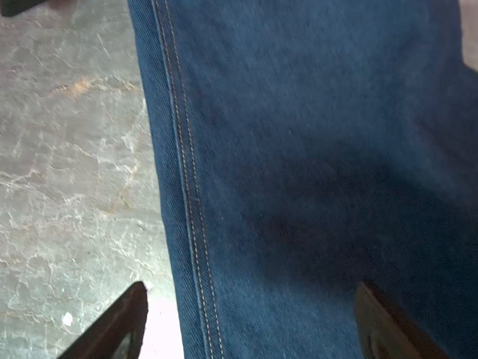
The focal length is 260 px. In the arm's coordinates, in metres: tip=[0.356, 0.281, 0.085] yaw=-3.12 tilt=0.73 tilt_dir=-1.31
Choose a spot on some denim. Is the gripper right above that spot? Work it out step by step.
Denim: pixel (349, 162)
Spot straight below the gripper: (266, 265)
Gap right in the image: about 0.052 m
Gap up in the image: about 0.056 m
Image right, in the arm's axes = (cos(yaw), sin(yaw)) = (cos(-3.12), sin(-3.12)) = (-1.000, -0.022)
Image up, in the arm's axes = (-sin(yaw), cos(yaw)) = (0.022, -1.000)
Move = gap right * image right + gap up * image up = 0.052 * (-1.000, -0.022) + 0.056 * (0.022, -1.000) = (-0.051, -0.057) m
Target = tip + move = (0.356, 0.281) + (-0.051, -0.057) = (0.305, 0.224) m
Distance to move = sqrt((-0.051)^2 + (-0.057)^2) = 0.076 m
Lined up (within 0.02 m)? 0.076 >= 0.02, so no
